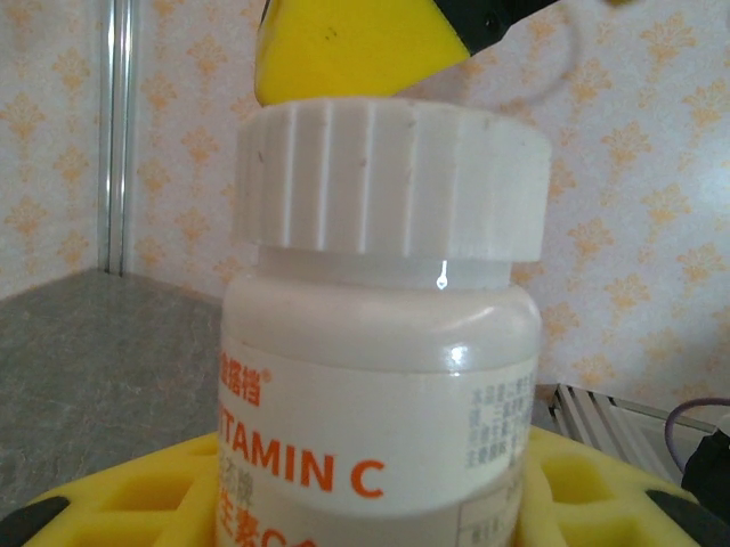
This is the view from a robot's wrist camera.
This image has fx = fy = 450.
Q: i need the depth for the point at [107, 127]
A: 65.1 centimetres
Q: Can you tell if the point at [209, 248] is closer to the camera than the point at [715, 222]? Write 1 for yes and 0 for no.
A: 0
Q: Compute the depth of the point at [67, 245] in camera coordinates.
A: 65.3 centimetres
